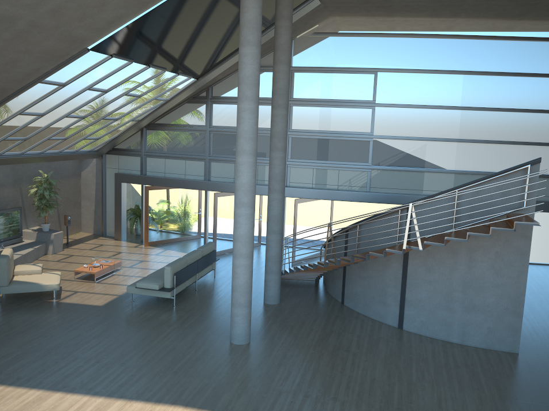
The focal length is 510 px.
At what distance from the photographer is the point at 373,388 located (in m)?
7.96

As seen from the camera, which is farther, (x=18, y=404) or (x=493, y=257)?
(x=493, y=257)

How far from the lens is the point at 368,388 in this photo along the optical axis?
7.95m

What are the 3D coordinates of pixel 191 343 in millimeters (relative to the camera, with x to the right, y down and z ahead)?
(-1512, 2521, 9354)

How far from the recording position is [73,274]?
523 inches

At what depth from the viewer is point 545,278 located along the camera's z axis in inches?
580

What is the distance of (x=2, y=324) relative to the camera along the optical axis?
9909mm

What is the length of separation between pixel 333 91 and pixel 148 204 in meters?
6.86

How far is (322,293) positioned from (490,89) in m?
7.34

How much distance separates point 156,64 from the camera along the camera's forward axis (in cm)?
1165

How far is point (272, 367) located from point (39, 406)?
3.51m

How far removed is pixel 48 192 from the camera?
1534 centimetres

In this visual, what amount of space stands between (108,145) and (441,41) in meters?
10.6

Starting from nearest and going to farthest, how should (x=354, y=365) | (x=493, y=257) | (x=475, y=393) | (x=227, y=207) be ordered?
(x=475, y=393)
(x=354, y=365)
(x=493, y=257)
(x=227, y=207)

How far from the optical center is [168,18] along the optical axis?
31.4 feet

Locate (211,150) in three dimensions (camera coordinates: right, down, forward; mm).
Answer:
(-1948, -1718, 15867)

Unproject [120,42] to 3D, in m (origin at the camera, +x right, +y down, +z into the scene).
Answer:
(-2.89, -3.08, 9.66)

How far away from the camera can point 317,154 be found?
1497 centimetres

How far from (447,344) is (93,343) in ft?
21.5

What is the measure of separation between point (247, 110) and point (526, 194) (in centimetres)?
512

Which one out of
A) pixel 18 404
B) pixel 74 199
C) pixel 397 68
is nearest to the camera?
pixel 18 404

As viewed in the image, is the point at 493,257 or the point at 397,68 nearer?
the point at 493,257
